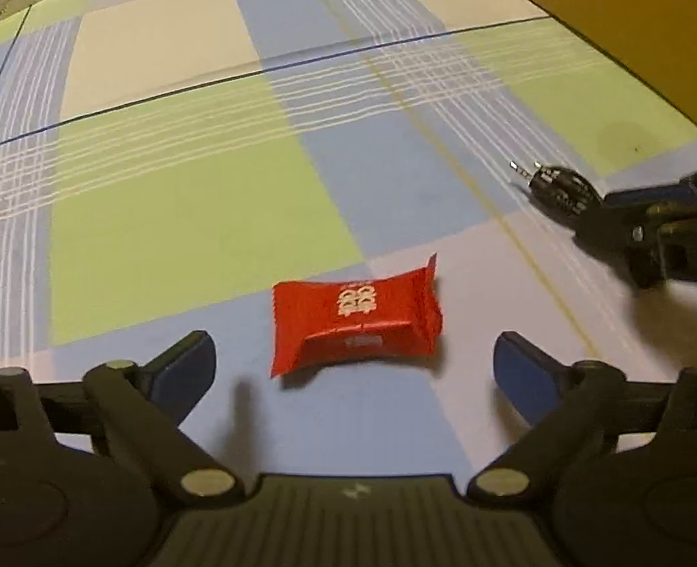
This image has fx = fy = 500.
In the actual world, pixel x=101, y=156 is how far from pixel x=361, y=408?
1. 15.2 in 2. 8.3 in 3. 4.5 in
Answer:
2.
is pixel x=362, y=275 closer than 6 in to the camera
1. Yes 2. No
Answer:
2.
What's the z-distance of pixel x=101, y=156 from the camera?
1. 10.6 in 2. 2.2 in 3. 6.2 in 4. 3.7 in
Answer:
1.
